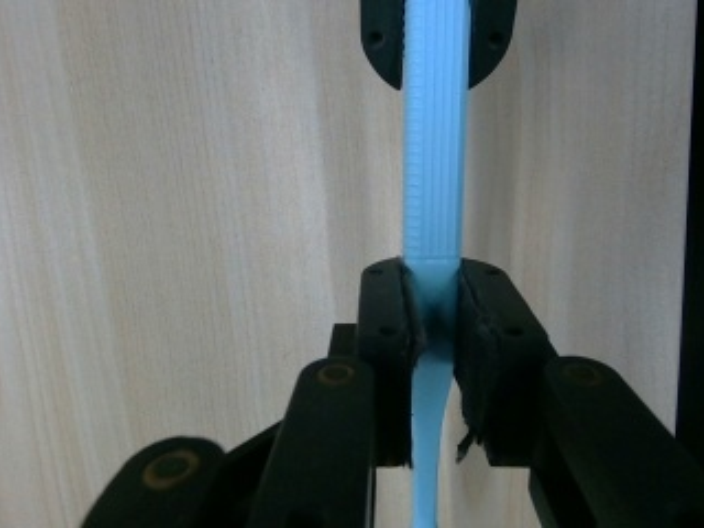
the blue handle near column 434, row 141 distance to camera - 8.7 cm.
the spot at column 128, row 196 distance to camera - 16.4 cm.
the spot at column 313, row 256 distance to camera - 15.8 cm.
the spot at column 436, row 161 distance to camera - 8.7 cm.
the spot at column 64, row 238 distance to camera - 17.0 cm.
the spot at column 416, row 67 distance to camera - 8.5 cm.
